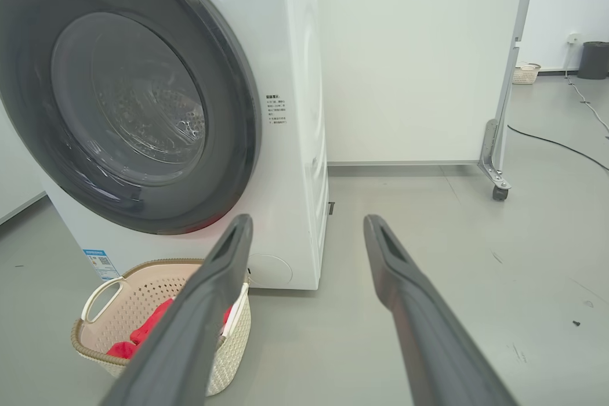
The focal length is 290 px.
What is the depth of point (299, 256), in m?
0.607
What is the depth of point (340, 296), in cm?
67.8
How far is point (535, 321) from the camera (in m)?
0.570
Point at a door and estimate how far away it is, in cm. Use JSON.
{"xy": [125, 109], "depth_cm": 51.7}
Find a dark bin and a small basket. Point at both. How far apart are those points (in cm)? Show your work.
Dark bin: at (599, 58), depth ~ 213.2 cm
Small basket: at (525, 74), depth ~ 228.8 cm
Gap across the image ~ 54.0 cm
Depth gap = 228.8 - 213.2 = 15.6 cm
Straight-line distance = sqrt(gap across the image**2 + depth gap**2) = sqrt(54.0**2 + 15.6**2) = 56.2 cm
